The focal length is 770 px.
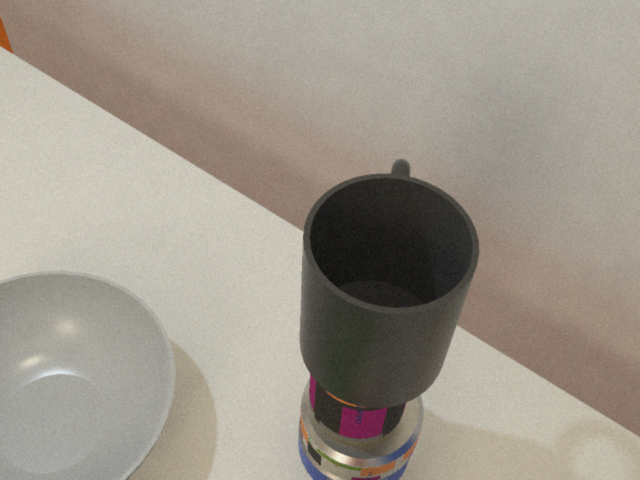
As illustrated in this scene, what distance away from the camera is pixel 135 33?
0.862 metres

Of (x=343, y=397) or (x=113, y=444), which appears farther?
(x=113, y=444)

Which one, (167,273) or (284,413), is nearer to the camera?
(284,413)

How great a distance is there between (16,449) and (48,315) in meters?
0.104

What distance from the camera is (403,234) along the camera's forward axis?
40.4 cm

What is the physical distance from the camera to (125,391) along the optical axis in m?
0.594

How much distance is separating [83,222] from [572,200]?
1.405 feet

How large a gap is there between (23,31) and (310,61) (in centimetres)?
50.7

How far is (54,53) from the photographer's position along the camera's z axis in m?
1.011

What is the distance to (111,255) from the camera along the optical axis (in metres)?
0.686

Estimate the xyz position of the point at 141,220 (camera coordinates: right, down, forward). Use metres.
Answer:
(-0.164, -0.018, 0.711)

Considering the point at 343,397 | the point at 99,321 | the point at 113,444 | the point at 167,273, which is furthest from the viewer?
the point at 167,273

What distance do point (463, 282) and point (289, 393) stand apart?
0.305 metres

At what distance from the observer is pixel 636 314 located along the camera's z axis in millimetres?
665

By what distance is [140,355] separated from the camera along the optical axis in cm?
59.4

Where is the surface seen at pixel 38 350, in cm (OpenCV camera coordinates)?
(-22.2, 8.7, 61.0)

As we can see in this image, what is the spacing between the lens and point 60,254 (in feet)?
2.245

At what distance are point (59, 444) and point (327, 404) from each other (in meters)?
0.221

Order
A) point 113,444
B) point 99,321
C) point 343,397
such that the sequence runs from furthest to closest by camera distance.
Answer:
point 99,321, point 113,444, point 343,397

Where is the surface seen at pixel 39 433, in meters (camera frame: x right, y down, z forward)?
(-0.209, 0.144, 0.576)

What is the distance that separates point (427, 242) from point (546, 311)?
0.380 m

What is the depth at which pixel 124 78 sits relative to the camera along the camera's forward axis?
0.941 m

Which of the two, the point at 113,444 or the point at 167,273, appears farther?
the point at 167,273
